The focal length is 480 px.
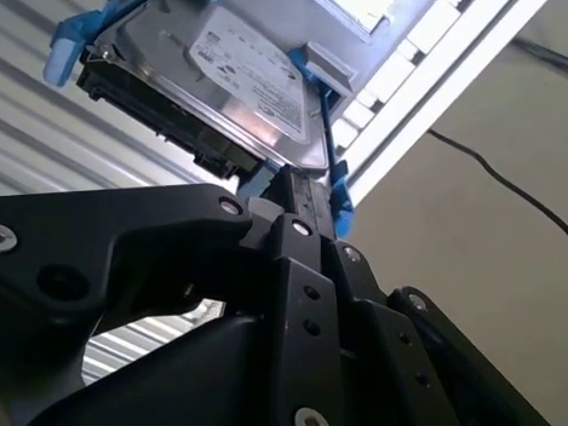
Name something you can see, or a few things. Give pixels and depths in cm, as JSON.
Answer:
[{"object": "disk", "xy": [223, 75], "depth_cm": 19.7}]

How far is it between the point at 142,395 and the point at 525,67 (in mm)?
1235

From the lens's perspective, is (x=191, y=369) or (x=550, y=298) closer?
(x=191, y=369)

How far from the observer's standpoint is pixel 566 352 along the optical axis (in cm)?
170.0

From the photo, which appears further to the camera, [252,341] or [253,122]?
[253,122]

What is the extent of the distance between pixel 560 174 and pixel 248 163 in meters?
1.324

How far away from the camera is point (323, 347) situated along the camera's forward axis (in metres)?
0.082

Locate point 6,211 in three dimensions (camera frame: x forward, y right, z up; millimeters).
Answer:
(77, -45, 0)

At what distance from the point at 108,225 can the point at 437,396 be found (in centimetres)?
6.4

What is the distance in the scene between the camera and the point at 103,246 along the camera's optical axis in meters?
0.080

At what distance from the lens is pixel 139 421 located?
0.204 feet

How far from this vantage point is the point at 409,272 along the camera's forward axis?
143.9cm

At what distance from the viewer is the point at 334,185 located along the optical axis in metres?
0.195

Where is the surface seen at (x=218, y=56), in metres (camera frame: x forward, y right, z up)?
(0.209, -0.029, 0.068)

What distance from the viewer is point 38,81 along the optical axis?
1.046 feet

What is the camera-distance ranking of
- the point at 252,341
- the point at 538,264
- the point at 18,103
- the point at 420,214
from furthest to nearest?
the point at 538,264 → the point at 420,214 → the point at 18,103 → the point at 252,341

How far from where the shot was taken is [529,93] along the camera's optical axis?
1.134 meters

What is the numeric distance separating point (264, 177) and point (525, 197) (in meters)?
1.290
